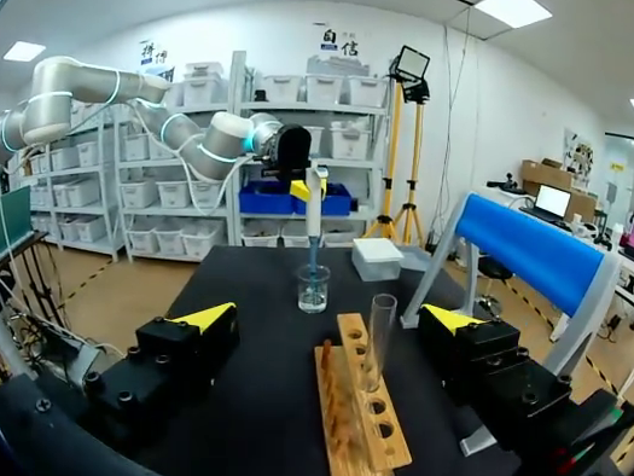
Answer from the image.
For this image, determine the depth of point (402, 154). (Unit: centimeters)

231.2 cm

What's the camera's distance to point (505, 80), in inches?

79.1 in

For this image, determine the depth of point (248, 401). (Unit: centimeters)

29.5 cm

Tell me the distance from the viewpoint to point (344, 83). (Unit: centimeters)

172.9 cm

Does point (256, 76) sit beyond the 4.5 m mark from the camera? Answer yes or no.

no

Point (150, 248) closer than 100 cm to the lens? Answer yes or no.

no

